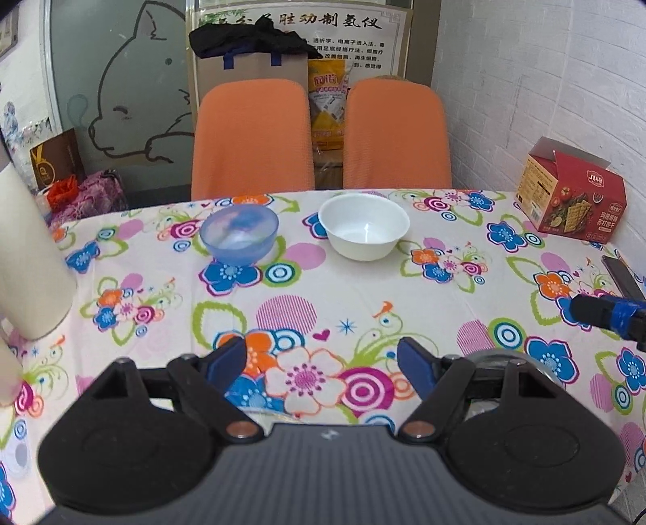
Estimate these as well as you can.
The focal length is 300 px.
less depth (the table at [364, 307] vs the blue bowl at [240, 233]): the table
the white bowl at [364, 225] distance from lens: 16.9 inches
z offset the red box at [573, 192] from the spot at pixel [584, 315]: 3.2 inches
farther item, the spot at pixel [565, 374] vs the spot at pixel [99, 127]: the spot at pixel [99, 127]
the spot at pixel [509, 460] distance from lens: 1.7 inches
deeper of the spot at pixel [257, 328] and the spot at pixel [216, 112]: the spot at pixel [216, 112]
